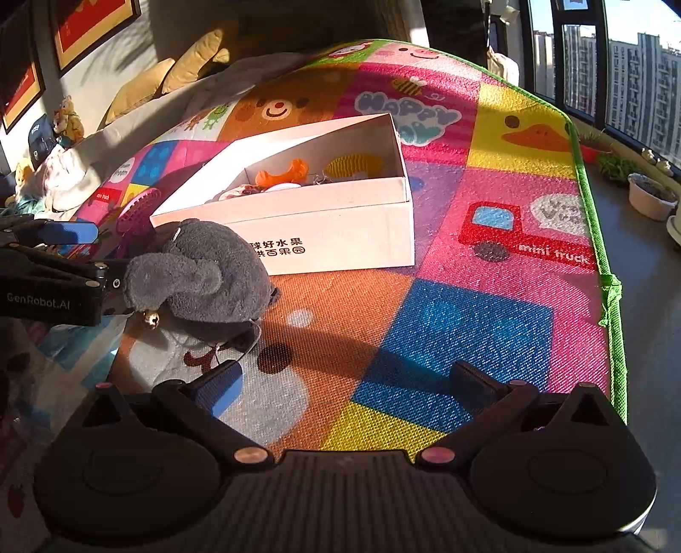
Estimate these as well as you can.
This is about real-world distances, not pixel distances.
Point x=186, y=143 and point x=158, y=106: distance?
around 83.0 centimetres
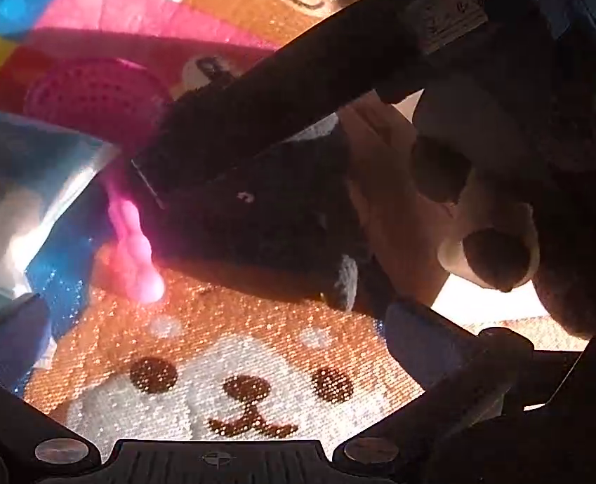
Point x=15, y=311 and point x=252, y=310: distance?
around 11.4 centimetres
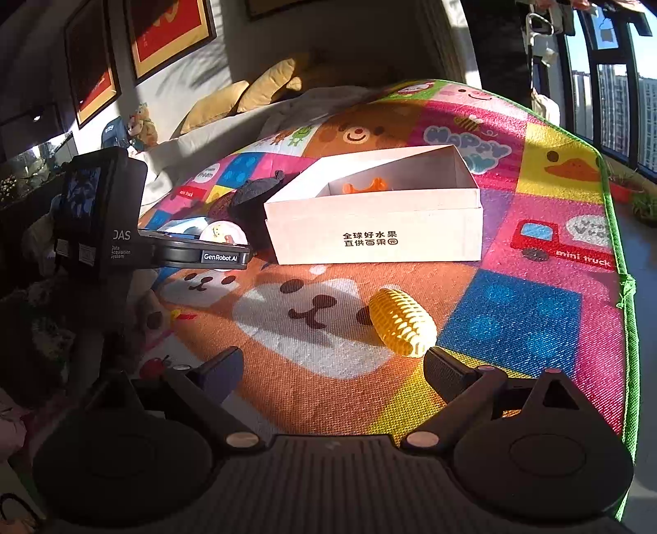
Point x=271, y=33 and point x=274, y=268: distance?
around 145.1 centimetres
